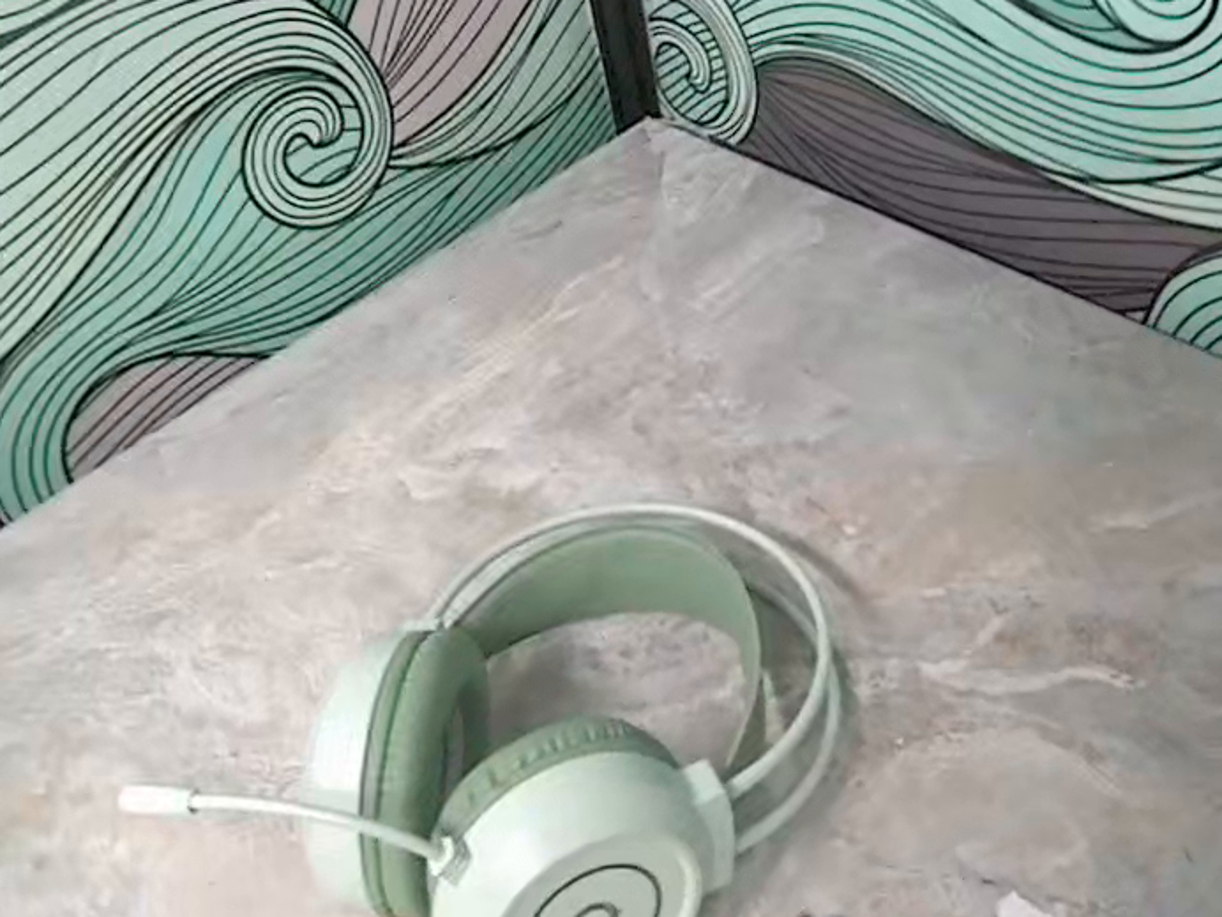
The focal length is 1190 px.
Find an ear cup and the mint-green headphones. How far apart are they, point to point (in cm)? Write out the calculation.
Ear cup: pixel (583, 735), depth ≈ 42.5 cm
Mint-green headphones: pixel (583, 838), depth ≈ 39.7 cm
Difference across the image ≈ 2.2 cm
Depth difference = 42.5 − 39.7 = 2.8 cm
Distance = √(difference across the image² + depth difference²) = √(2.2² + 2.8²) = 3.6 cm
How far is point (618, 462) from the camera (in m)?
0.664
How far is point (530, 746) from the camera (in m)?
0.422
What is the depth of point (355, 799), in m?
0.429
